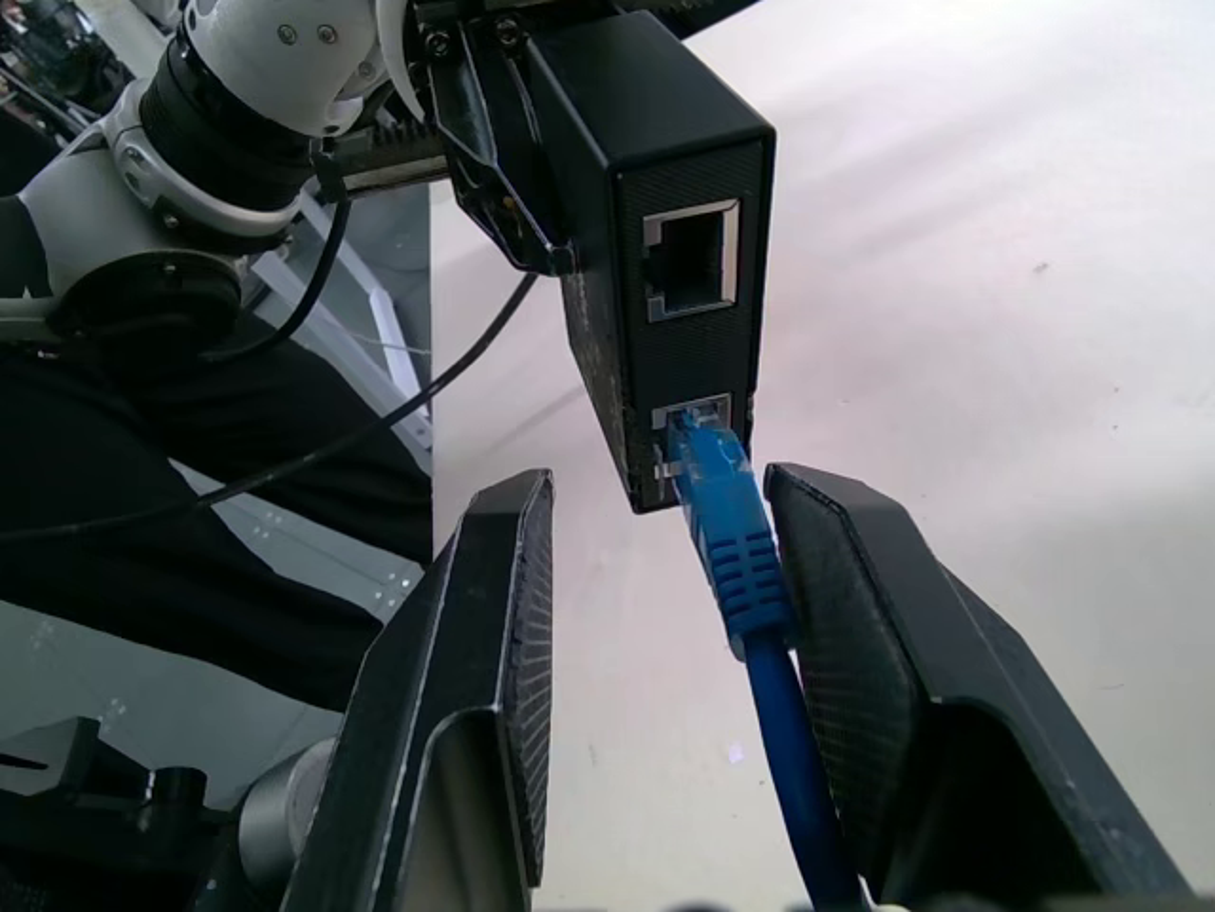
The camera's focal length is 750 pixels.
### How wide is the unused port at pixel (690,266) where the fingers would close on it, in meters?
0.012 m

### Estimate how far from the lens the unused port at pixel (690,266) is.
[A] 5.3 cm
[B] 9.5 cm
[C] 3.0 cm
B

